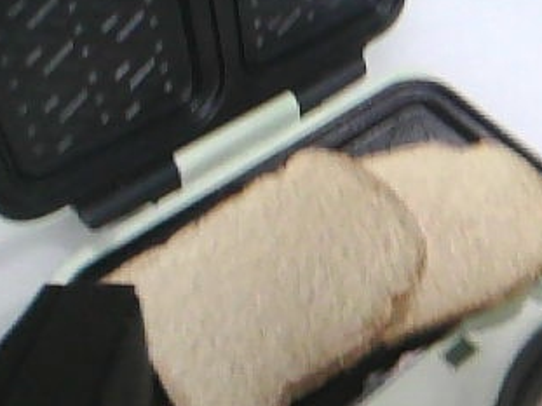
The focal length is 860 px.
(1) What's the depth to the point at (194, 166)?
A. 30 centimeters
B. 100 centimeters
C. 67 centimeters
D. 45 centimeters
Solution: D.
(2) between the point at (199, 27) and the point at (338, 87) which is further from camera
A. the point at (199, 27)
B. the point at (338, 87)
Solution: B.
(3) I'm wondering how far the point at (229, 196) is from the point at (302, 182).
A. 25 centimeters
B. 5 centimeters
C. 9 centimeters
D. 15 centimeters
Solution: B.
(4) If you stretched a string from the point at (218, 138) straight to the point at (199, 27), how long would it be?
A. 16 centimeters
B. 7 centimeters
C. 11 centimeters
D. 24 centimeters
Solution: B.
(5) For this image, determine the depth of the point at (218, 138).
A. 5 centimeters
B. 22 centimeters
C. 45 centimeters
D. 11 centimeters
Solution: C.
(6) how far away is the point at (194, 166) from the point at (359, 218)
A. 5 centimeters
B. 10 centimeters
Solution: B.
